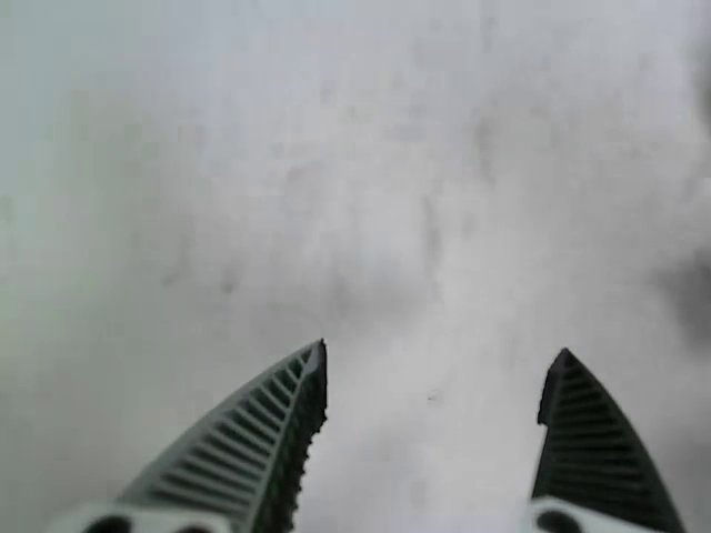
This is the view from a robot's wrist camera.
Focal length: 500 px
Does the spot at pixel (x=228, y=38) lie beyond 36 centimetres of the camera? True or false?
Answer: False
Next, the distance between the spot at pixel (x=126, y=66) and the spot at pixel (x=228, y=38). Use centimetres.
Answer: 3.7 centimetres
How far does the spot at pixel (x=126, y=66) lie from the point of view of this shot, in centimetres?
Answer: 17.4 centimetres
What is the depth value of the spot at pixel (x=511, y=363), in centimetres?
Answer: 15.6 centimetres
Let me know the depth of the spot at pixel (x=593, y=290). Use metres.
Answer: 0.152 metres
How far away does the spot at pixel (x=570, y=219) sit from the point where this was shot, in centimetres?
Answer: 15.3 centimetres
